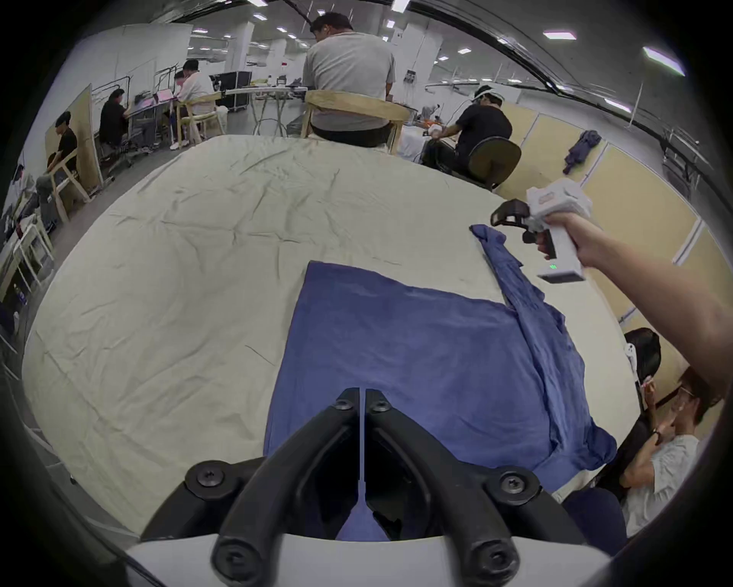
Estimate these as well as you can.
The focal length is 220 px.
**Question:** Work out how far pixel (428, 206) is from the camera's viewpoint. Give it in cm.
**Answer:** approx. 53.2 cm

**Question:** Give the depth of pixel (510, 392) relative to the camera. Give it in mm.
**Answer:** approx. 247 mm

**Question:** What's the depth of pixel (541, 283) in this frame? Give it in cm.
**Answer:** approx. 46.6 cm

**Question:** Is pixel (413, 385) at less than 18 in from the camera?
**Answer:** yes

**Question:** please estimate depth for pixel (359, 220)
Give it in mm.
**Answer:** approx. 405 mm

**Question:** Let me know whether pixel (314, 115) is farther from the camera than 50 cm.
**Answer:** yes

